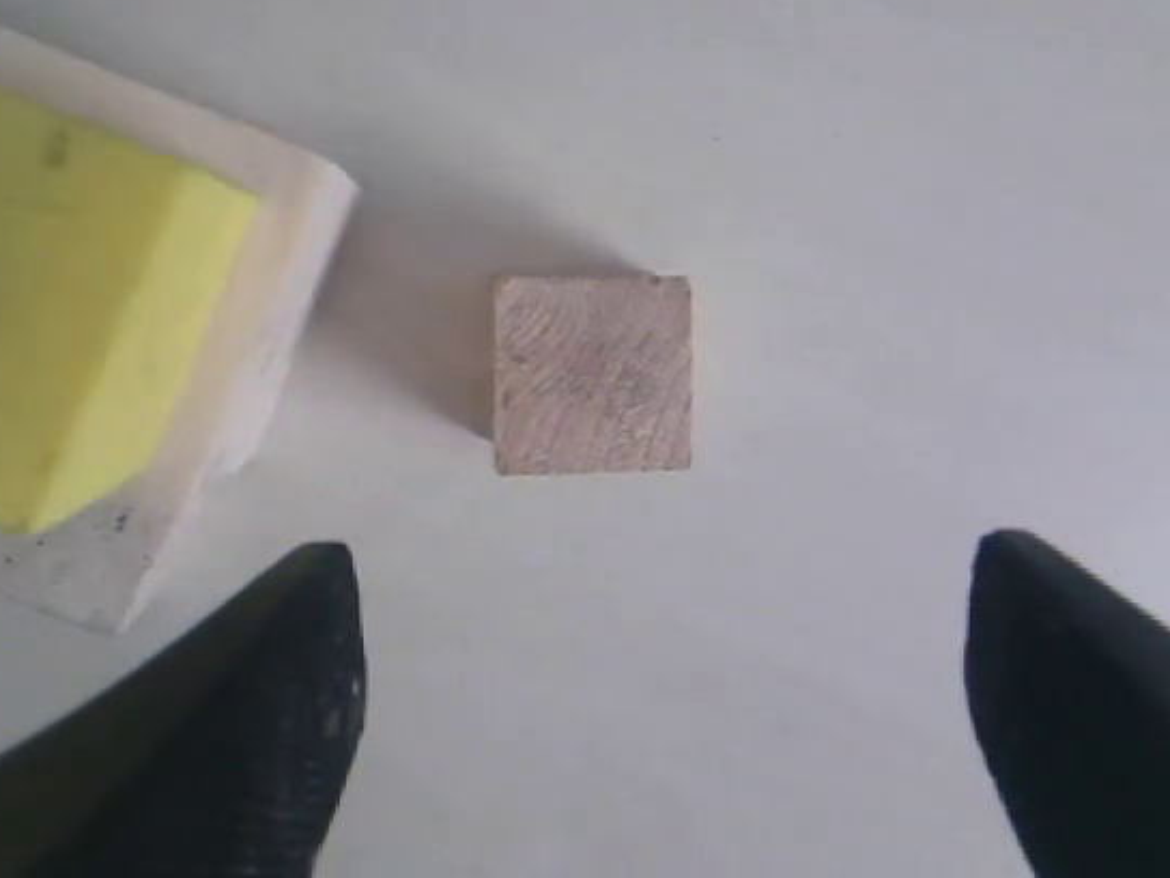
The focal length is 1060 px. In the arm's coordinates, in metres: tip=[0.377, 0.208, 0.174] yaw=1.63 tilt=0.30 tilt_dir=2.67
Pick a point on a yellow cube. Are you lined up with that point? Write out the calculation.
Yellow cube: at (104, 242)
Where the gripper would land: (556, 399)
Gap right in the image ≈ -0.075 m
Gap up in the image ≈ 0.038 m
Image right, in the arm's axes = (cos(yaw), sin(yaw)) = (cos(1.63), sin(1.63)) = (-0.059, 0.998)
Image up, in the arm's axes = (-sin(yaw), cos(yaw)) = (-0.998, -0.059)
Move = gap right × image right + gap up × image up = -0.075 × (-0.059, 0.998) + 0.038 × (-0.998, -0.059) = (-0.033, -0.077) m
Target = tip + move = (0.377, 0.208) + (-0.033, -0.077) = (0.344, 0.131) m
Length of the move = √((-0.033)² + (-0.077)²) = 0.084 m
Lined up (within 0.02 m)? 0.084 ≥ 0.02, so no
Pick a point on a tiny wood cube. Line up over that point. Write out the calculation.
Tiny wood cube: at (592, 351)
Where the gripper would land: (556, 399)
Gap right in the image ≈ 0.009 m
Gap up in the image ≈ 0.012 m
Image right, in the arm's axes = (cos(yaw), sin(yaw)) = (cos(1.63), sin(1.63)) = (-0.059, 0.998)
Image up, in the arm's axes = (-sin(yaw), cos(yaw)) = (-0.998, -0.059)
Move = gap right × image right + gap up × image up = 0.009 × (-0.059, 0.998) + 0.012 × (-0.998, -0.059) = (-0.013, 0.008) m
Target = tip + move = (0.377, 0.208) + (-0.013, 0.008) = (0.364, 0.216) m
Length of the move = √((-0.013)² + 0.008²) = 0.015 m
Lined up before moving (within 0.02 m)? 0.015 < 0.02, so yes
